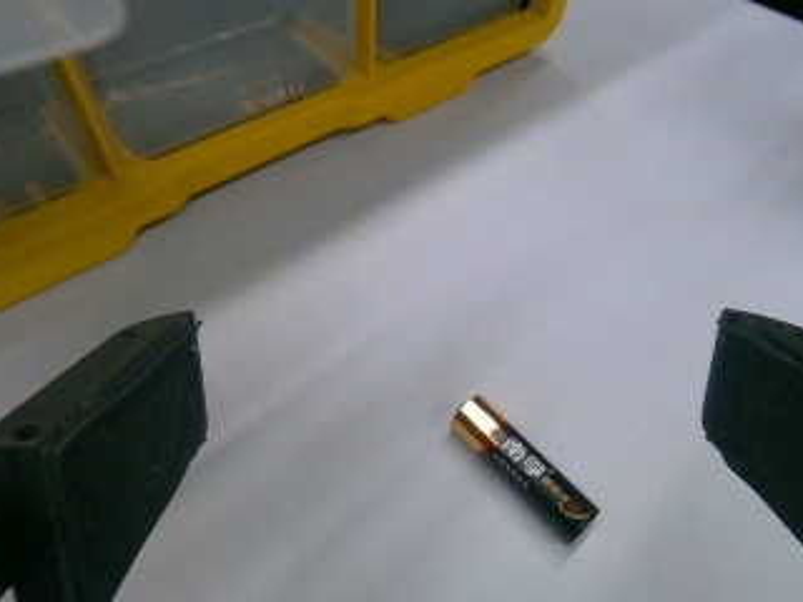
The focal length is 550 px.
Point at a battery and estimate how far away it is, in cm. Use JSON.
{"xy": [483, 427], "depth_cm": 17.3}
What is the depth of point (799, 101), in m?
0.313
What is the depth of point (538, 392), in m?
0.190
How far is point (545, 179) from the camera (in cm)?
25.8
